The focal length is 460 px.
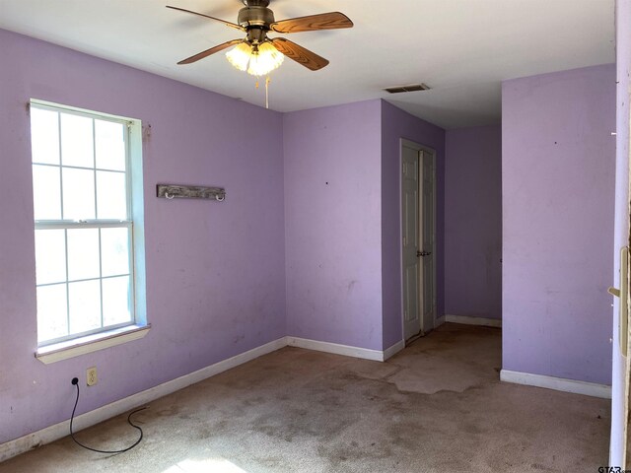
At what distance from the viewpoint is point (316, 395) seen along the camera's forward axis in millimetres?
3619

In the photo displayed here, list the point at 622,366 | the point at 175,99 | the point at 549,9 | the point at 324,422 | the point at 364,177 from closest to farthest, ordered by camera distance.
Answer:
the point at 622,366 → the point at 549,9 → the point at 324,422 → the point at 175,99 → the point at 364,177

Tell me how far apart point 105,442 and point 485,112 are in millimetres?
4604

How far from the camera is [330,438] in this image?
293cm

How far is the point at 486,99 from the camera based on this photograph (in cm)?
439

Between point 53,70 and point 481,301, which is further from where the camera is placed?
point 481,301

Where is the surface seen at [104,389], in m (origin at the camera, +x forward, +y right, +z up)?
(3.22, -1.47, -1.07)

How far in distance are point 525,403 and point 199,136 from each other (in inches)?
130

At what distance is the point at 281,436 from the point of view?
2967 mm

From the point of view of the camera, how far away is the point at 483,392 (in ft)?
11.9

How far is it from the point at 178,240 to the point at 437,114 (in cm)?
309

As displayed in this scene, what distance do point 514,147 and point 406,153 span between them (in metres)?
1.37

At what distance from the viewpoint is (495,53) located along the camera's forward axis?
3154mm

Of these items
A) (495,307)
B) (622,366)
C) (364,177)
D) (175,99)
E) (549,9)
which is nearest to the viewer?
(622,366)

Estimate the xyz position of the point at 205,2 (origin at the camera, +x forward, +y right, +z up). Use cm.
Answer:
(239, -57, 121)

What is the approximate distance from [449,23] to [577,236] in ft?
6.41

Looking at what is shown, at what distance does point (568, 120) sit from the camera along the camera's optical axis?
3545mm

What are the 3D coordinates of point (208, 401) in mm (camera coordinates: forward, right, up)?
(3516, -813, -1254)

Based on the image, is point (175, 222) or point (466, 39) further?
point (175, 222)

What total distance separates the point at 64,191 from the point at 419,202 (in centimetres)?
365

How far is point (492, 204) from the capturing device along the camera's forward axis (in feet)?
18.9

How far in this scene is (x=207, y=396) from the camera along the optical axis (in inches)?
142

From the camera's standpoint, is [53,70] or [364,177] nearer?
[53,70]
